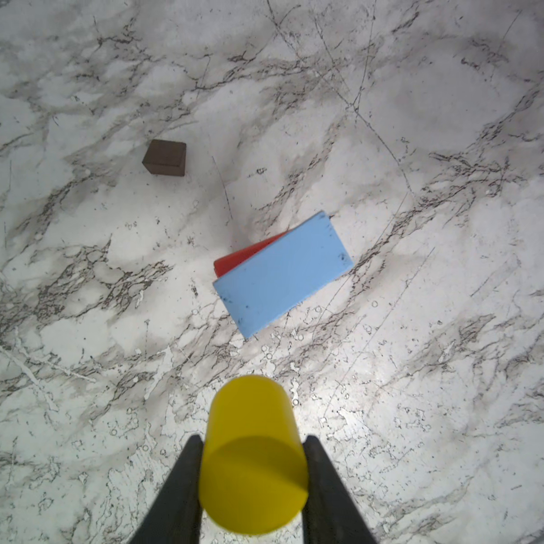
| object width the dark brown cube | 3.2cm. |
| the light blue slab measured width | 2.8cm. |
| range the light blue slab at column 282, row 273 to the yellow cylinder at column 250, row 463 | 7.8cm. |
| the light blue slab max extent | 5.9cm. |
